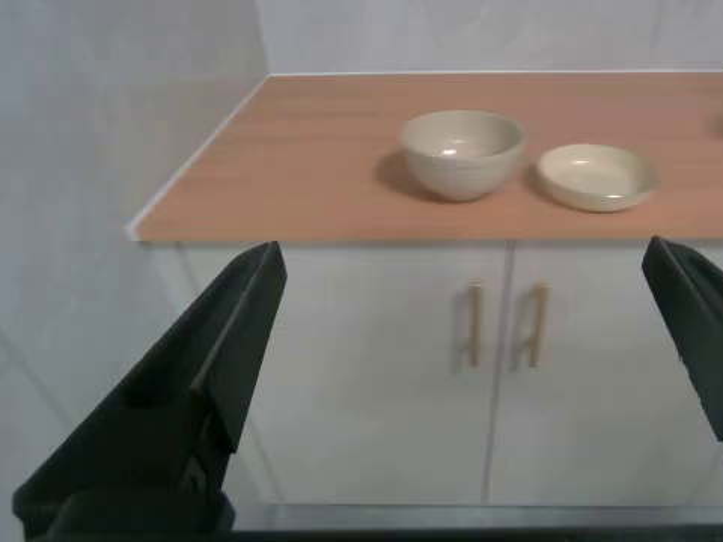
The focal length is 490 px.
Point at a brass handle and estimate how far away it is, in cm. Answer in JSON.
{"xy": [541, 286], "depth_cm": 57.7}
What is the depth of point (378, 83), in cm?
90.2
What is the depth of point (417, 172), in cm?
52.2
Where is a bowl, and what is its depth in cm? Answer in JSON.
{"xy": [460, 143], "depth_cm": 61.3}
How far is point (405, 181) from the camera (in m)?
0.579
